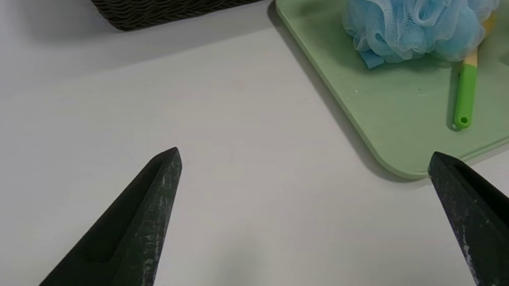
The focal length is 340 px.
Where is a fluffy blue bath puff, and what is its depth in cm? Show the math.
Location: (409, 19)
Edge pixels: (343, 25), (481, 25)
Apparent size = 481 − 343 = 138 px
Actual size ≈ 12.2 cm
Distance = focal length × actual size / apparent size = 340 × 12.2 / 138 = 30.1 cm
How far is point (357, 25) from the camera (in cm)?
32.1
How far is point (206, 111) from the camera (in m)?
0.301
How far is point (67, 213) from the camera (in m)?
0.248
